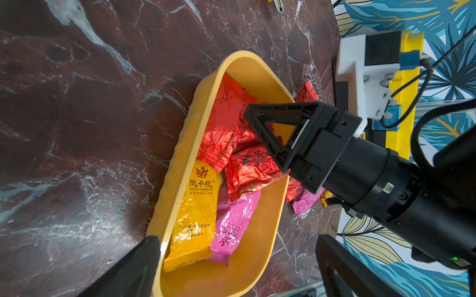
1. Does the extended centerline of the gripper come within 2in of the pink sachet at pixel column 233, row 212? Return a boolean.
false
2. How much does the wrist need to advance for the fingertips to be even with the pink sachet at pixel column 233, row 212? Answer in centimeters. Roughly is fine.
10
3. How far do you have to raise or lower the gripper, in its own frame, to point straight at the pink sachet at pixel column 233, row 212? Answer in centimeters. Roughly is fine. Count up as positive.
-8
